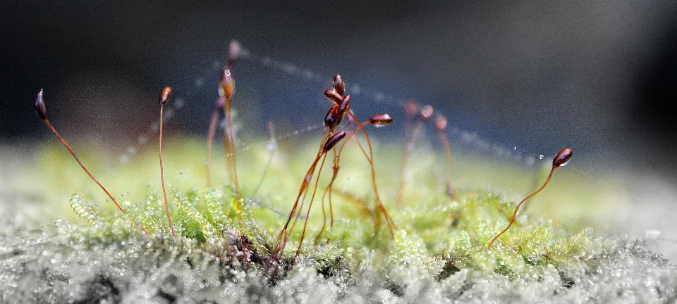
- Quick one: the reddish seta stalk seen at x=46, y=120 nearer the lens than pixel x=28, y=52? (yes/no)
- yes
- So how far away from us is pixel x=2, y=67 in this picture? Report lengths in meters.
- 0.087 meters or so.
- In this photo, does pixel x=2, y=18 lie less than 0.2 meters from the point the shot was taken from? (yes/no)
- yes
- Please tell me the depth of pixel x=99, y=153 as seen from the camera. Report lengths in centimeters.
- Pixel x=99, y=153 sits about 8.7 centimeters away.
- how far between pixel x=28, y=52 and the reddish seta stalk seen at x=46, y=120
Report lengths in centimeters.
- ~3.4 centimeters
